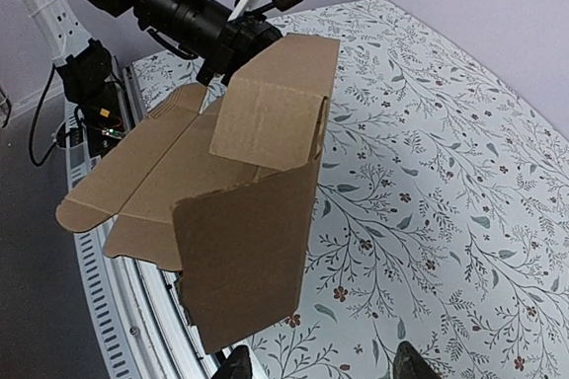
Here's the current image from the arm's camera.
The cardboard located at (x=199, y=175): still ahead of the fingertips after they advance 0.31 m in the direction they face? no
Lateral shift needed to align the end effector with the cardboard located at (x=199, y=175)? left 0.095 m
